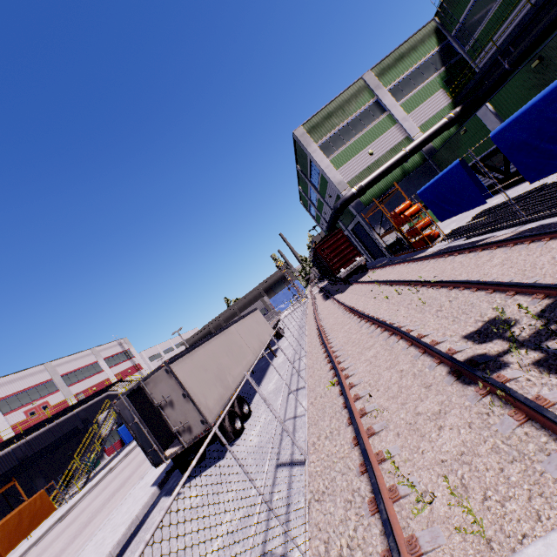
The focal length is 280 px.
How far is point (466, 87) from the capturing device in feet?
76.7

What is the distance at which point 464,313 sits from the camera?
6648 millimetres

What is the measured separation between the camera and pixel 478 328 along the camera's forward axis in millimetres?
5812

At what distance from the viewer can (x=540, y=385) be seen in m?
3.56

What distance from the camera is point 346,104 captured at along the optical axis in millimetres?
26297

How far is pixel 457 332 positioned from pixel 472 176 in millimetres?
7587

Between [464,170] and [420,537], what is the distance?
37.3 ft

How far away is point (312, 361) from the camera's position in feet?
38.7

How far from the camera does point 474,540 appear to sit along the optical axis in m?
2.59

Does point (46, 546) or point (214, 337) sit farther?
point (46, 546)

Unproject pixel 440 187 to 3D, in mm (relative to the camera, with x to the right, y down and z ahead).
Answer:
(7126, -3993, 12227)

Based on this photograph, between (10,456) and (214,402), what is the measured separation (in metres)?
33.2

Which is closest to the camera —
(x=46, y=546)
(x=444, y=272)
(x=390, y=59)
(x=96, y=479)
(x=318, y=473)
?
(x=318, y=473)

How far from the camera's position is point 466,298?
23.3ft

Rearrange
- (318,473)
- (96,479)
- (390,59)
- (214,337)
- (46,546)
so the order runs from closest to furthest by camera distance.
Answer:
(318,473), (214,337), (46,546), (96,479), (390,59)

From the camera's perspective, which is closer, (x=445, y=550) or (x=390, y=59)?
(x=445, y=550)

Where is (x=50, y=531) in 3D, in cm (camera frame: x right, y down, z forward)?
(-1473, 1637, 1803)

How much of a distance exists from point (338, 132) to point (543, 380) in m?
27.5

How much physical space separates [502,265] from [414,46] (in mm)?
28550

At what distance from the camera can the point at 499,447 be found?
319 cm

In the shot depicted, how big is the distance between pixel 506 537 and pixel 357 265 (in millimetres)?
23430

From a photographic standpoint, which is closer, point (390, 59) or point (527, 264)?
point (527, 264)

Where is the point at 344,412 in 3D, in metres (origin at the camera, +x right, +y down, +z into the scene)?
(1.44, 2.94, 6.12)
